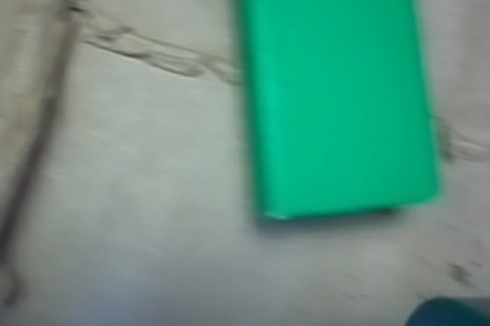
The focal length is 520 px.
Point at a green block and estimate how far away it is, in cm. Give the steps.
Pixel: (342, 125)
Edge pixels: (244, 42), (417, 26)
Apparent span = √((417 - 244)² + (42 - 26)²) = 174 px
True span ≈ 2.8 cm
Depth = focal length · true span / apparent span = 520 · 2.8 / 174 = 8.4 cm
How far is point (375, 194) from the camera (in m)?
0.081
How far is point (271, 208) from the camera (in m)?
0.080
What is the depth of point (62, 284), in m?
0.090
